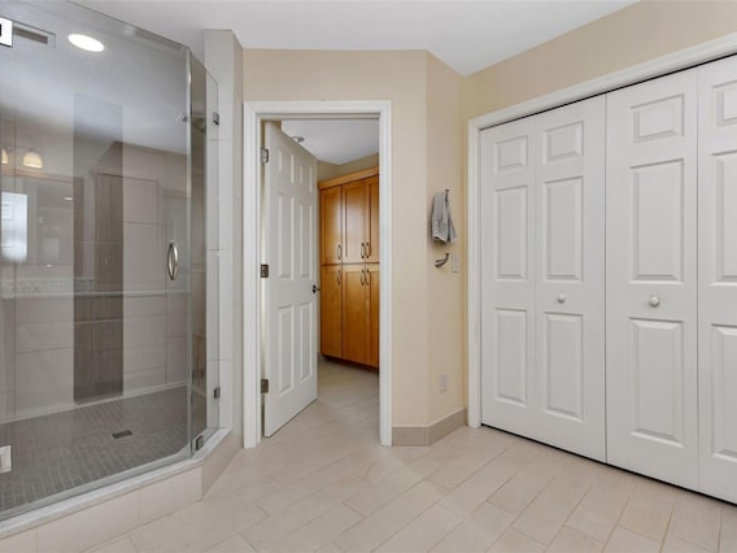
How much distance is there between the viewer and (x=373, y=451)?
2.14m

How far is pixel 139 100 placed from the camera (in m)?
2.40

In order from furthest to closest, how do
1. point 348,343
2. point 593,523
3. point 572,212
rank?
point 348,343
point 572,212
point 593,523

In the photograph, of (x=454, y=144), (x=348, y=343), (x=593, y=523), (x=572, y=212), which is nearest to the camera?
(x=593, y=523)

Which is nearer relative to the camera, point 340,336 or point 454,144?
point 454,144

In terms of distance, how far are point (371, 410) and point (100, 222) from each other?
7.10 feet

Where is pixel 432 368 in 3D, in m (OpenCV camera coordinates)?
(0.39, 0.55, 2.27)

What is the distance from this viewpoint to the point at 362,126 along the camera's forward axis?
3.42 meters

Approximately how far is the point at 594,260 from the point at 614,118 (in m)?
0.72

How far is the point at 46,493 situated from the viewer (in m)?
1.45

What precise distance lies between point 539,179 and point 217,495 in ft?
7.56

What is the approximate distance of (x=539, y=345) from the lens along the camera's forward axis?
7.23ft

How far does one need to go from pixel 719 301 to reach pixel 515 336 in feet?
3.21

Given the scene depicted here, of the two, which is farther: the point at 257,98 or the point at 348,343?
the point at 348,343

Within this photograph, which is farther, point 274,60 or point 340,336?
point 340,336

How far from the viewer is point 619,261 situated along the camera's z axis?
1878 mm

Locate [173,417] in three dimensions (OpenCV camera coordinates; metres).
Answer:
(-1.07, 0.78, 2.15)

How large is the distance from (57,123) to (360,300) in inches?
103

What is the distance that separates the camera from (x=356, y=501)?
5.43 feet

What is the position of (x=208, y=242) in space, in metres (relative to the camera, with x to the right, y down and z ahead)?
(-0.87, -0.19, 2.10)

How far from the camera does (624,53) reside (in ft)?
6.02

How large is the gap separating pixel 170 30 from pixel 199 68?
343 millimetres

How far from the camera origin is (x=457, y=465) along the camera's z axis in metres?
1.97
